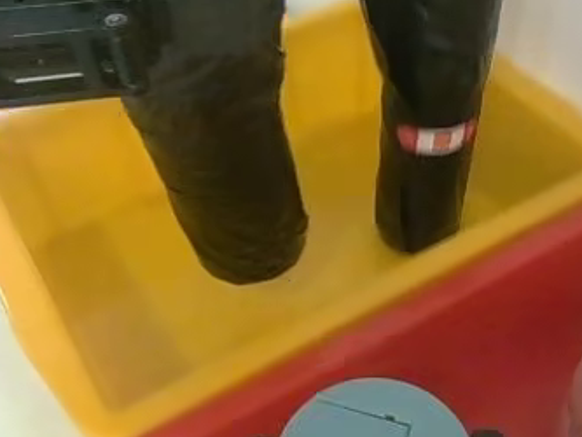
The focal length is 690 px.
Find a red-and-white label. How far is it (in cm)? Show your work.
Position in the image: (446, 140)
Edge pixels: (399, 143), (474, 137)
Size in pixels = sqrt((474 - 399)**2 + (143 - 137)**2) = 75 px
Physical size ~ 3.2 cm
Distance = focal length * physical size / size in pixels = 690 * 3.2 / 75 = 29.4 cm
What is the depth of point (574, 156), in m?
0.299
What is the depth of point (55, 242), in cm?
34.9
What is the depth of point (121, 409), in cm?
21.5
